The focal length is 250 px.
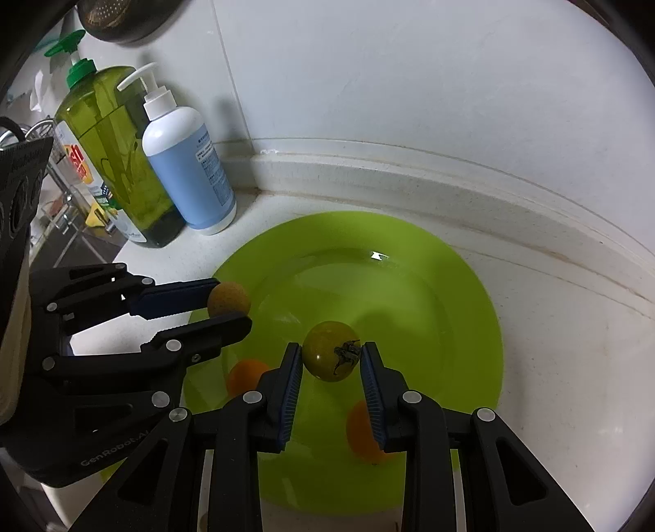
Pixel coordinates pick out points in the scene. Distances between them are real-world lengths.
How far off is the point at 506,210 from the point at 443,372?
155mm

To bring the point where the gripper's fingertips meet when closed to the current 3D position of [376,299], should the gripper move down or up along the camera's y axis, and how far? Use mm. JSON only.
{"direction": "up", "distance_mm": 23}

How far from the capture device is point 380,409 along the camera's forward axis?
0.243 ft

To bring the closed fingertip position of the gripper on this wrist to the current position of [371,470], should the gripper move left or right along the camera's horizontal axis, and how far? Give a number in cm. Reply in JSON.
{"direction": "right", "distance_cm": 2.2}

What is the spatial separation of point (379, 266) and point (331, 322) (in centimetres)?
8.5

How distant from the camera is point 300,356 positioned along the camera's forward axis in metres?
0.11

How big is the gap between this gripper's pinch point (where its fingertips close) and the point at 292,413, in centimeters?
5.0

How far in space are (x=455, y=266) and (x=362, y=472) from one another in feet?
0.50

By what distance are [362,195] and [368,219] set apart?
0.151ft

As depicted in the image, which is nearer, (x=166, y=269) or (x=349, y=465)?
(x=349, y=465)

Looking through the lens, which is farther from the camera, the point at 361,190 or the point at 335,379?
the point at 361,190

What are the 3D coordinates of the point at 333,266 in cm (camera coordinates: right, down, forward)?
(0.2, -1.2, 19.8)

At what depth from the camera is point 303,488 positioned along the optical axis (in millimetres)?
107

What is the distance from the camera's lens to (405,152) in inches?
7.63

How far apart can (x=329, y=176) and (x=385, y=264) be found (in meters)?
0.11

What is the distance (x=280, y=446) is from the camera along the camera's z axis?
66mm

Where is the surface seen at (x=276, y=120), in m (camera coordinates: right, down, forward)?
(-0.053, -0.155, 0.204)

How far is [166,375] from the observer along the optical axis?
7.8cm

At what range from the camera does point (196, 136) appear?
161mm

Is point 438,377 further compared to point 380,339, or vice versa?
point 380,339

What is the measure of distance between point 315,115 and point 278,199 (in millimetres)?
103

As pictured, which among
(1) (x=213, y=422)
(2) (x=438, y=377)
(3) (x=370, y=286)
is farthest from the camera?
(3) (x=370, y=286)

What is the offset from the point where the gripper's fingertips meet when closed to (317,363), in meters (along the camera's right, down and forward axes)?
(-0.007, 0.001, -0.017)

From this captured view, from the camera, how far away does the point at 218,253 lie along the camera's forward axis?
9.01 inches

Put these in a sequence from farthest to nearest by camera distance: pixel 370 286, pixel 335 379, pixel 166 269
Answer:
1. pixel 166 269
2. pixel 370 286
3. pixel 335 379

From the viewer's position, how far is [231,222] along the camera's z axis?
25.2cm

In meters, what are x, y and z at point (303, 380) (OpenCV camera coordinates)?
(-0.017, 0.064, 0.153)
